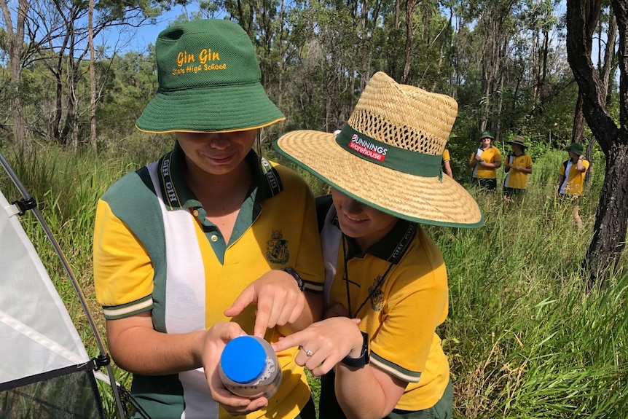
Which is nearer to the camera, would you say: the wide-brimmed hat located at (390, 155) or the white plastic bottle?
white plastic bottle
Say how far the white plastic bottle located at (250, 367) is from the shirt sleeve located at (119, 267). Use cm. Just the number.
33.2
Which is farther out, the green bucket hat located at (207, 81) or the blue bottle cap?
green bucket hat
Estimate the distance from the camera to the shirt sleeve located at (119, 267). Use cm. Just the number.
103.3
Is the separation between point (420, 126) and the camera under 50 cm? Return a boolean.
false
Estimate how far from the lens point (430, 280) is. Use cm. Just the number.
112.8
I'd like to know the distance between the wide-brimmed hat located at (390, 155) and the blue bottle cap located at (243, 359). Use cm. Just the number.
50.2
